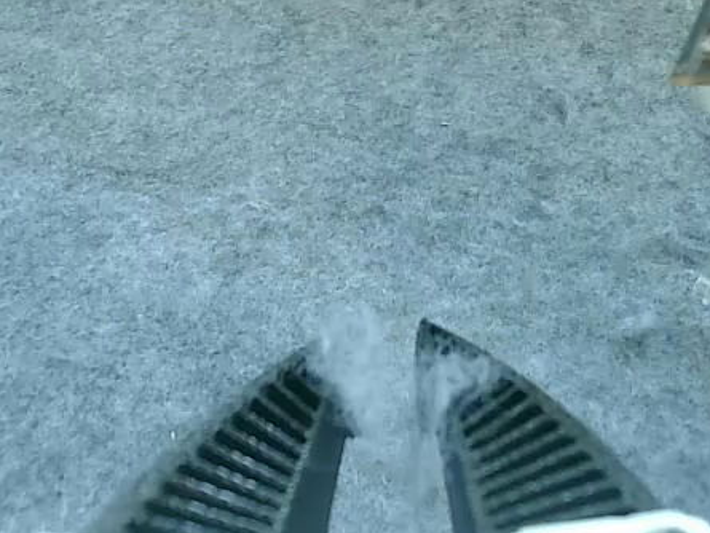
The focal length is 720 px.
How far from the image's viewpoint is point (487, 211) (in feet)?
0.72

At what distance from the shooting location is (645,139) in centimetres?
22.7

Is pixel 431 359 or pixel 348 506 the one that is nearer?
pixel 431 359

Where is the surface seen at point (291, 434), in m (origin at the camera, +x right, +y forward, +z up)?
(-0.009, 0.103, -0.023)

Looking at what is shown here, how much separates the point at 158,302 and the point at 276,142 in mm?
65

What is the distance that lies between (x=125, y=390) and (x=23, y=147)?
0.327ft

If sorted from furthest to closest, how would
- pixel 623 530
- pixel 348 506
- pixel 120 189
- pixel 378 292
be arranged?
pixel 120 189, pixel 378 292, pixel 348 506, pixel 623 530

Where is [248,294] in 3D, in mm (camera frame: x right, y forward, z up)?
(-31, 211, -8)

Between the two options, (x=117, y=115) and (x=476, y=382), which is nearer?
(x=476, y=382)

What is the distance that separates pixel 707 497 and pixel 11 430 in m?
0.17

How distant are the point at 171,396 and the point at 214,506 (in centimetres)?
11.2

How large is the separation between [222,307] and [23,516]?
69mm

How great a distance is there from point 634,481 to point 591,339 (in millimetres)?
111

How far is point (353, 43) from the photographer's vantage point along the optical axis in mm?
261

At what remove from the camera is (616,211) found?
21.4 centimetres

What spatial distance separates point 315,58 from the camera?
0.848ft

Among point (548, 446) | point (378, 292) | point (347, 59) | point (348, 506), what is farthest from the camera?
point (347, 59)

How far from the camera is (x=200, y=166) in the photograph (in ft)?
0.78

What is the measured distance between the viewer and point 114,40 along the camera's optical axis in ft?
0.89

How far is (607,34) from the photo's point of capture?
252 mm

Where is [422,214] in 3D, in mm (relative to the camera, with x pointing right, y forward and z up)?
(21, 220, 16)

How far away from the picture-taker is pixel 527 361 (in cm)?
19.3

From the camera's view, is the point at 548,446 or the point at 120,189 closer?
the point at 548,446
